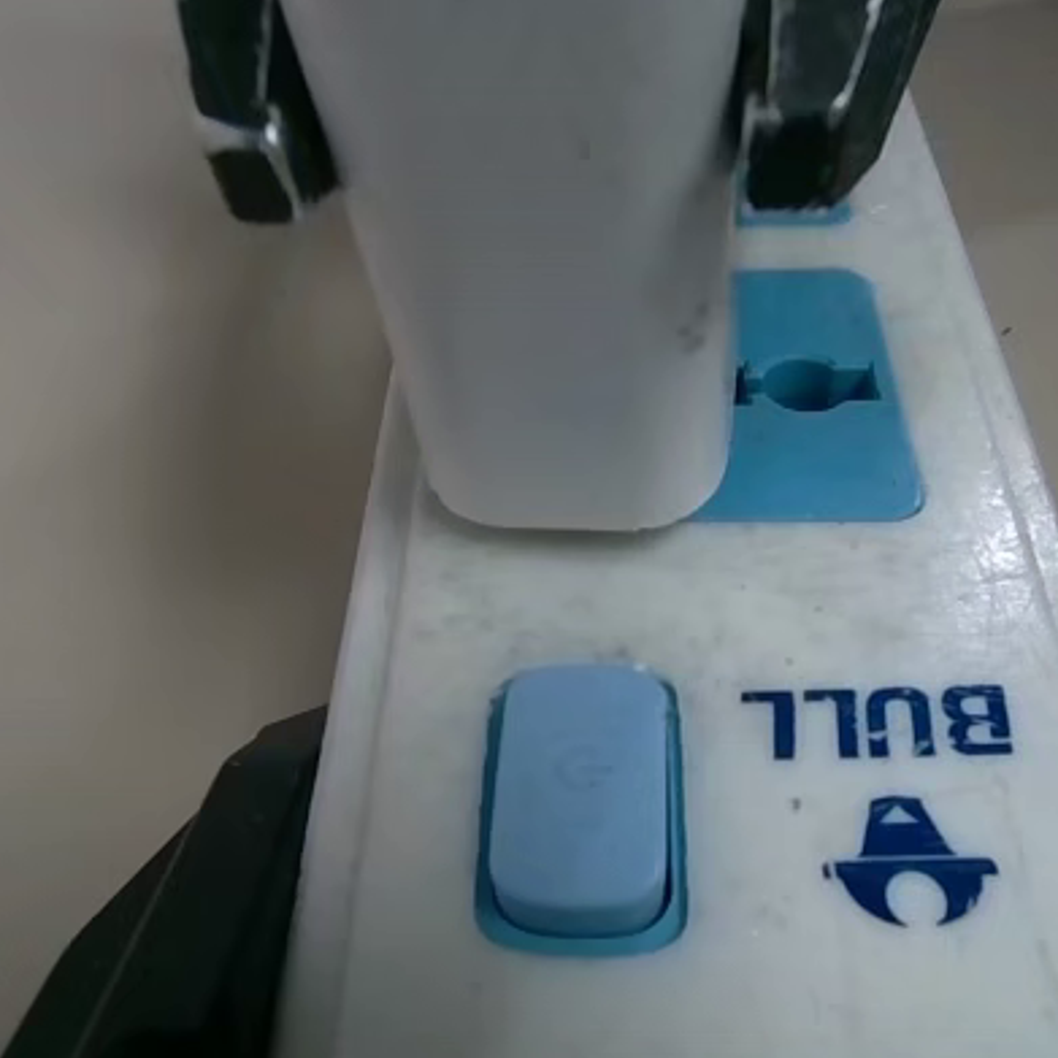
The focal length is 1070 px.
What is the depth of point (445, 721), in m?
0.07
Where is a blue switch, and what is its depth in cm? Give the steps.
Pixel: (583, 807)
Opposite edges: (581, 664), (581, 953)
Apparent span = 953 - 664 = 289 px
True span ≈ 1.9 cm
Depth = focal length × true span / apparent span = 1070 × 1.9 / 289 = 7.0 cm
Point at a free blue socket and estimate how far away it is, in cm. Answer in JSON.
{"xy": [815, 401], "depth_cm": 9.8}
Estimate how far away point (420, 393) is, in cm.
7.2
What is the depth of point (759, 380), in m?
0.09
